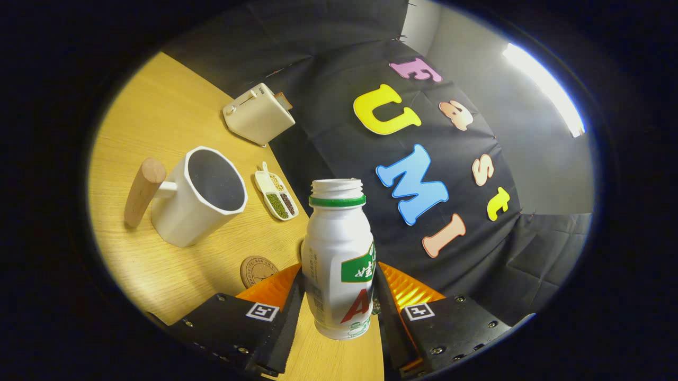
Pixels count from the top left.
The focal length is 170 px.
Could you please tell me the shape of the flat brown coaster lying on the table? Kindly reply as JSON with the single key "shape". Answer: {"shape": "round"}
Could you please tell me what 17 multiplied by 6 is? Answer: 102
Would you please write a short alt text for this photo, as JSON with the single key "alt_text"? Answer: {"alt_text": "A gripper holds a white bottle above a wooden table with a mug and a toaster, beside a black cloth decorated with colourful letters."}
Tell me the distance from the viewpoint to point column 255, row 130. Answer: around 56.8 cm
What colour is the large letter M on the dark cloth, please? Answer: Blue
